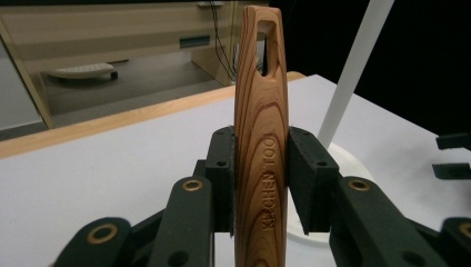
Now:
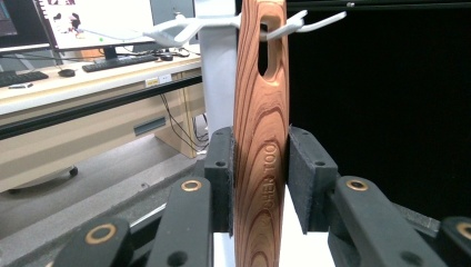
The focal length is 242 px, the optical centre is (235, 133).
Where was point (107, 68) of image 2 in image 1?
out of view
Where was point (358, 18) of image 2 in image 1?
out of view
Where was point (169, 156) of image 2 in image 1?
[204, 80]
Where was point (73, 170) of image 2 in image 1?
[114, 73]
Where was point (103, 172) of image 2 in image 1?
[141, 82]
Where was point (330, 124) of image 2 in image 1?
[381, 67]
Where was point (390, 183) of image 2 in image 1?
hidden
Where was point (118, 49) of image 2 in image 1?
out of view
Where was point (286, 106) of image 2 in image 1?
moved
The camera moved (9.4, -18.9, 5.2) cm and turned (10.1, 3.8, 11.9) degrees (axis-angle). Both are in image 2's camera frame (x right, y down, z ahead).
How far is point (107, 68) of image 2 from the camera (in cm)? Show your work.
Match in image 1: out of view, so can't triangulate
Depth by eye ≈ 141.7 cm
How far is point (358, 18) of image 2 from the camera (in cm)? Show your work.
Match in image 1: out of view, so can't triangulate
Depth by eye ≈ 93.8 cm
